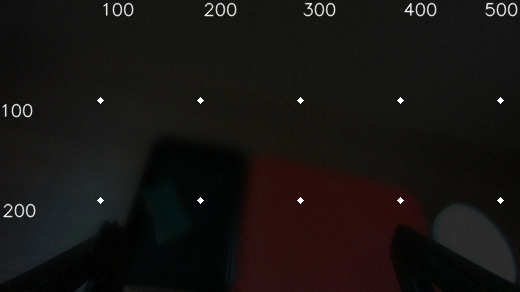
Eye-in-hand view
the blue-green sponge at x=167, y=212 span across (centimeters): 5.1
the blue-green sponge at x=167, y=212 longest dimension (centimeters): 9.7
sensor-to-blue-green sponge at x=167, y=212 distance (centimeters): 45.0
